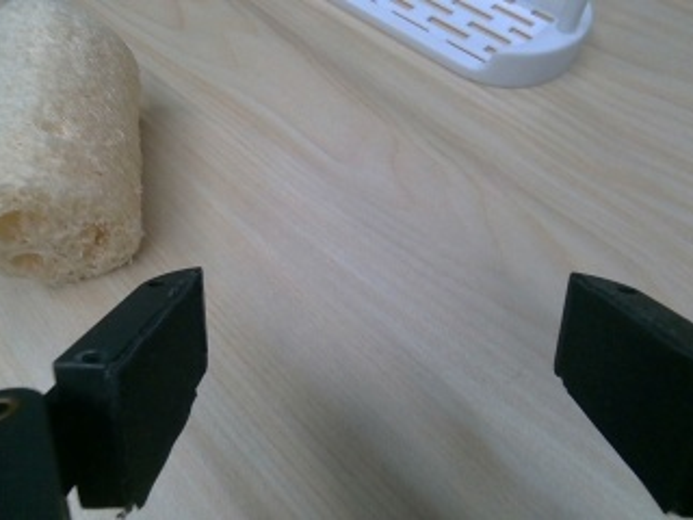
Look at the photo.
In camera coordinates, the spot at pixel (x=373, y=178) has a depth of 17.4 centimetres.
Seen from the camera, the spot at pixel (x=546, y=321) lies at a depth of 14.6 centimetres.
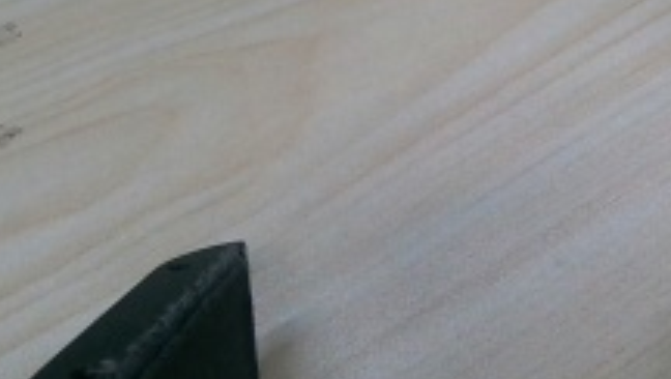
In camera coordinates, the spot at pixel (x=467, y=209) has a depth of 11.8 centimetres.
Seen from the camera, the spot at pixel (x=321, y=91) lies at a depth of 13.7 centimetres.
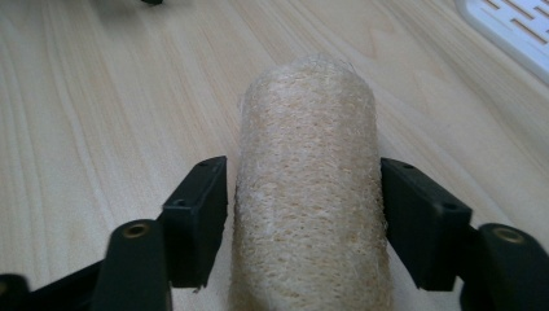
In camera coordinates, the spot at pixel (x=405, y=241) has a depth of 7.4 centimetres.
Seen from the camera, the spot at pixel (x=74, y=237) lies at a depth of 11.9 centimetres.
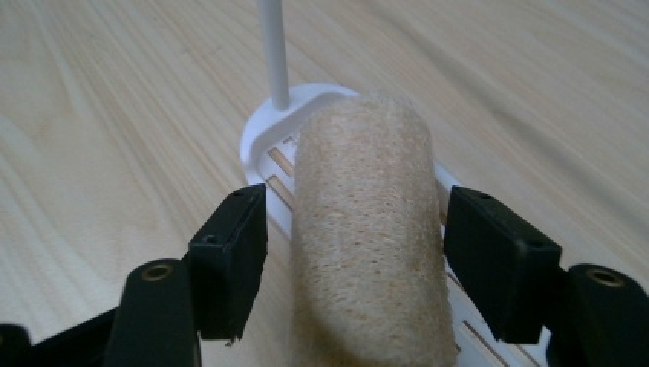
In camera coordinates, the spot at pixel (x=219, y=242) has a depth of 6.7 centimetres.
Seen from the camera, the spot at pixel (x=218, y=152) lies at a depth of 15.5 centimetres.
